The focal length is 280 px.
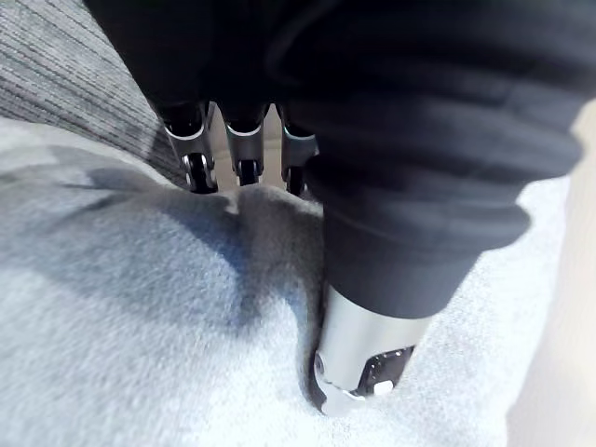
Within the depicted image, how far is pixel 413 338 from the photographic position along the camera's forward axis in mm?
92

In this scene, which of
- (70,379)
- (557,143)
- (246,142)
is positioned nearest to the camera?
(557,143)

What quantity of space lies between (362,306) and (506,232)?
43mm

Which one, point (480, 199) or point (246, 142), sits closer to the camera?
point (480, 199)

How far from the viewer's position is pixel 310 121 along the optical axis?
0.231ft

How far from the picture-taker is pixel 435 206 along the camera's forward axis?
0.065 metres

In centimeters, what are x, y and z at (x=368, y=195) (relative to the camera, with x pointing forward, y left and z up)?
(6.6, -1.5, 0.9)

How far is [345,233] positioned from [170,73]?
0.235 feet

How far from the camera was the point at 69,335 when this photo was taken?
0.092 meters

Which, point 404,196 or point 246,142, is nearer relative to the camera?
point 404,196

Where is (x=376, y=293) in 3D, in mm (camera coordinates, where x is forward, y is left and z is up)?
(84, -21, -18)

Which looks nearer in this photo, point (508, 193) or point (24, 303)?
point (508, 193)

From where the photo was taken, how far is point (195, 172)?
138mm

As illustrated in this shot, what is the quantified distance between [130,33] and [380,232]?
0.079m

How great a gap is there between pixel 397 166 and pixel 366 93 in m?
0.017

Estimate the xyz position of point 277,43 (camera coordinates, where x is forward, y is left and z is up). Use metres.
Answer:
(0.068, 0.007, 0.045)

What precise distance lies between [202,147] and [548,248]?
172mm

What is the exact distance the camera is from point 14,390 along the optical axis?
0.079 meters

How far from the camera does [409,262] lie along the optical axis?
0.073 metres

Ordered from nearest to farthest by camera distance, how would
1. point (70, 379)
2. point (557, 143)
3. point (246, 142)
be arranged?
point (557, 143)
point (70, 379)
point (246, 142)

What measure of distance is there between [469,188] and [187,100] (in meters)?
0.096

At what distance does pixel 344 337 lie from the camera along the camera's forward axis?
9.2cm

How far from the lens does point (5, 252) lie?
0.101m
